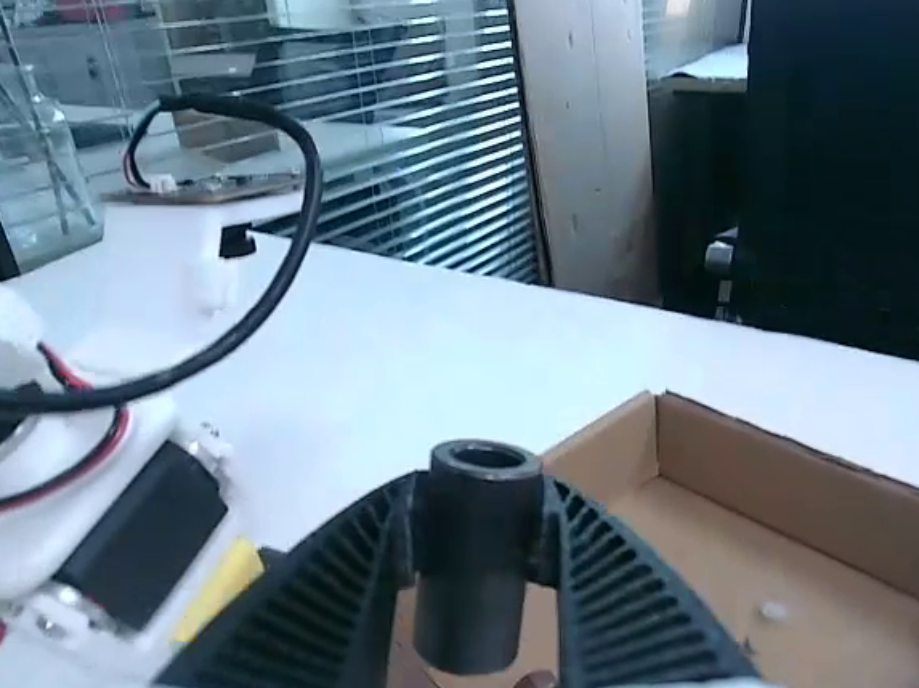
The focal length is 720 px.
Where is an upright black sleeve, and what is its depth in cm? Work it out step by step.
Location: (477, 554)
Edge pixels: (458, 674), (489, 442)
Size in pixels = √((489 − 458)² + (674 − 442)²) = 234 px
True size ≈ 4.0 cm
Depth = focal length × true size ÷ size in pixels = 720 × 4.0 ÷ 234 = 12.3 cm
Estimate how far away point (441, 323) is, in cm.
46.2
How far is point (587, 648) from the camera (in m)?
0.09
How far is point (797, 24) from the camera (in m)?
0.61
